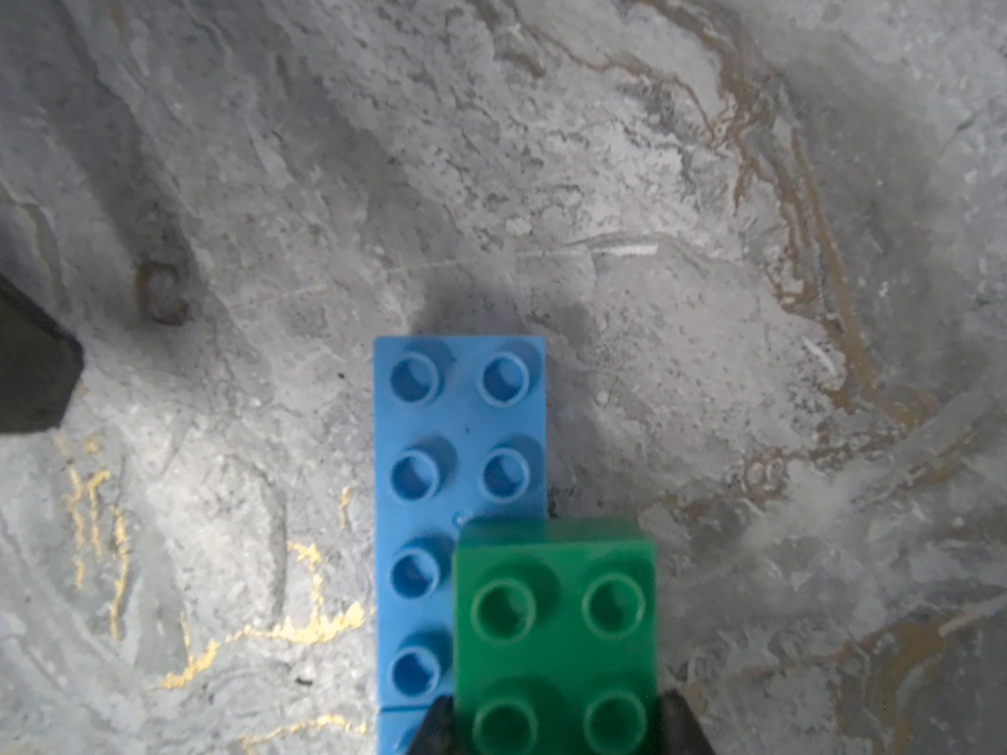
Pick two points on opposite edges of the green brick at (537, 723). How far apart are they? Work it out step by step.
Real size ≈ 2.7 cm
Opposite edges: (457, 724), (653, 722)
Apparent size = √((653 - 457)² + (724 - 722)²) = 196 px
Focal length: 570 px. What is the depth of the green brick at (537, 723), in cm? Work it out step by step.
Distance from the camera = focal length · real size / apparent size = 570 · 2.7 / 196 = 7.9 cm
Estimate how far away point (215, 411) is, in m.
0.112
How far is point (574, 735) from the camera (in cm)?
7.9
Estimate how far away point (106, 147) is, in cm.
10.9
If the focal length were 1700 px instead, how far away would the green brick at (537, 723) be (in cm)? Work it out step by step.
Distance from the camera = focal length · real size / apparent size = 1700 · 2.7 / 196 = 23.4 cm
